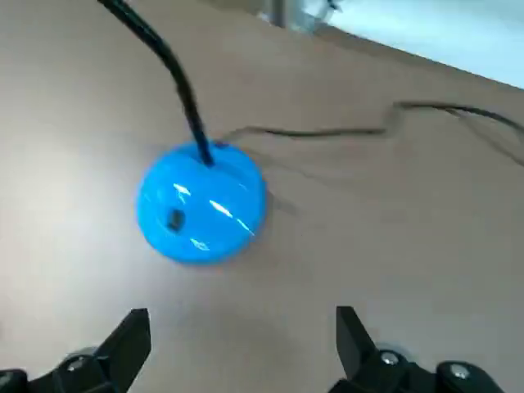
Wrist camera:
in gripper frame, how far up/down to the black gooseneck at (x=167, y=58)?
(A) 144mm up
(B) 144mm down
(A)
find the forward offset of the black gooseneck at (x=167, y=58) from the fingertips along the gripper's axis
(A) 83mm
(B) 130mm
(A)
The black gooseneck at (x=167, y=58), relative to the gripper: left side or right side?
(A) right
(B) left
(B)
